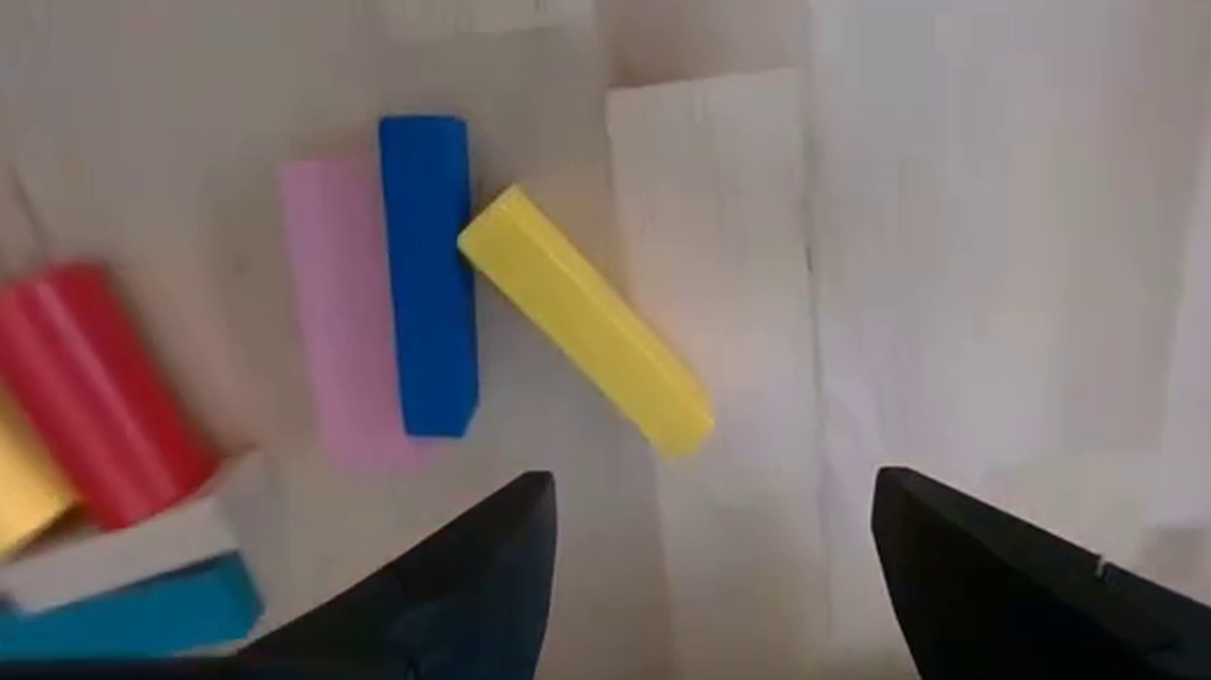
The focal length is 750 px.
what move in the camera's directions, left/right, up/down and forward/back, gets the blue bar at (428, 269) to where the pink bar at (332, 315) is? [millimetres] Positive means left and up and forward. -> +29, -8, +18
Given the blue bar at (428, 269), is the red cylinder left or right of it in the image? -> left
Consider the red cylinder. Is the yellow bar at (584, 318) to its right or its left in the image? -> right
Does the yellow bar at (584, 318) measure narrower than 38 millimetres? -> Yes.
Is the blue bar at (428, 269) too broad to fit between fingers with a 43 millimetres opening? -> No.
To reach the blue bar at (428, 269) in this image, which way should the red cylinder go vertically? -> up
